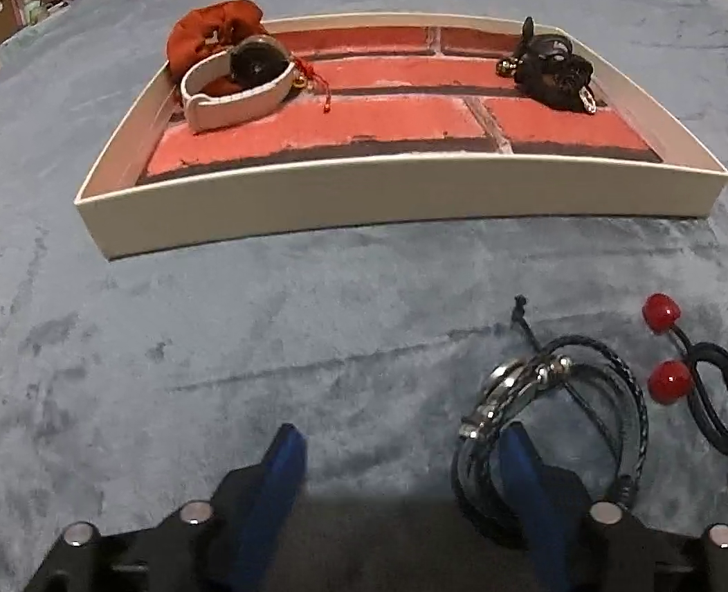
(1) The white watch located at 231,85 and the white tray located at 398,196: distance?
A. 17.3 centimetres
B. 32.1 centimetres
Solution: A.
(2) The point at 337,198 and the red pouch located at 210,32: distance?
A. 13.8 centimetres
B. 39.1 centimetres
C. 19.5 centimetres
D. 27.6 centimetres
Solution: C.
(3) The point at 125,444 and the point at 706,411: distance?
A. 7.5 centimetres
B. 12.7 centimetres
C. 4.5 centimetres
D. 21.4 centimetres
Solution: D.
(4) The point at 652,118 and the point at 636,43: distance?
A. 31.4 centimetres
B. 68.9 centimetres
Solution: A.
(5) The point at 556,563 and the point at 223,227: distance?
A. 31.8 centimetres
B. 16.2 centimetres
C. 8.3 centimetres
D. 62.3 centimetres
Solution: B.
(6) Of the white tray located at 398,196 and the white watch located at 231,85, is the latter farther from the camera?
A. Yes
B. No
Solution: A.
